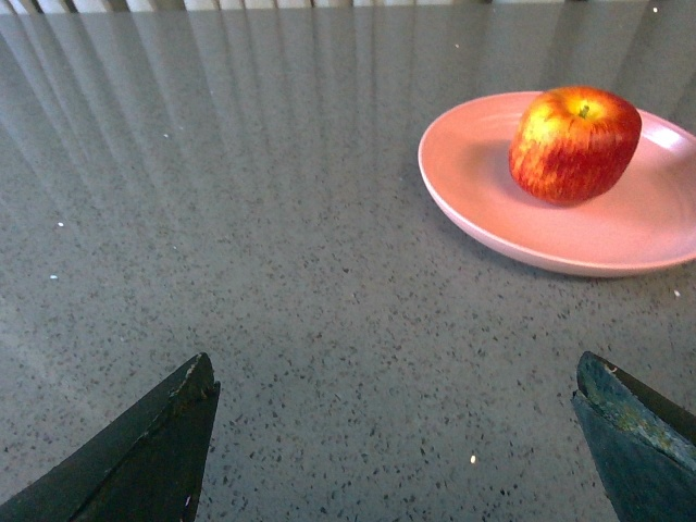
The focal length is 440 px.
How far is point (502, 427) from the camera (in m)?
0.191
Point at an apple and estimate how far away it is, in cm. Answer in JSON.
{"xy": [573, 143], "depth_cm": 24.5}
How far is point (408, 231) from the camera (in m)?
0.286
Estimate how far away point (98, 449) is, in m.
0.068
